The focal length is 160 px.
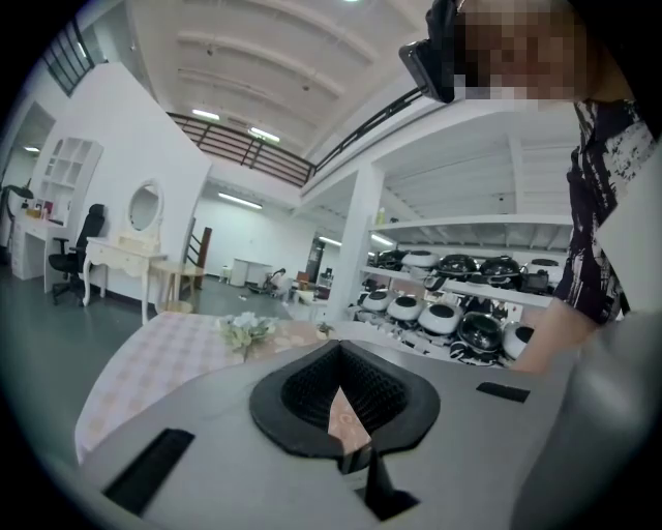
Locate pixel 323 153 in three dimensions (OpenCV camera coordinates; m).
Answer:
(-0.547, -4.747, 5.902)

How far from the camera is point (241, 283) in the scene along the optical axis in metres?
4.037

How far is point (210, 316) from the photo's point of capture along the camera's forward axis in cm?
59.7

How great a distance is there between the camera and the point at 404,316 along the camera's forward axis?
113.2 cm

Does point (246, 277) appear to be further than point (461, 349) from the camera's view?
Yes

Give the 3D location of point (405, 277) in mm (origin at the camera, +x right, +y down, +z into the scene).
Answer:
(533, 107, 1130)

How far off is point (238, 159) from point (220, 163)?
0.433m

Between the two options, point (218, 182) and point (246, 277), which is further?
point (246, 277)

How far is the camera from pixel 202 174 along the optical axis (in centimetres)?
150.5

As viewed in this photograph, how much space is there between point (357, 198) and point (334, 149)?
7.885 ft

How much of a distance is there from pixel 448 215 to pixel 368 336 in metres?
3.157

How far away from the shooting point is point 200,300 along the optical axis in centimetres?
221.7

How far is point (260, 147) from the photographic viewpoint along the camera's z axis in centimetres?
312.5

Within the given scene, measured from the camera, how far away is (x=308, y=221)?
529.4 cm

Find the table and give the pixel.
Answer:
(156, 357)

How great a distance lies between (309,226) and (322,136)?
9.812 feet

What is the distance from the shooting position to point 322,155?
236.57 inches

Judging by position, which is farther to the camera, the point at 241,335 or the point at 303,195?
the point at 303,195
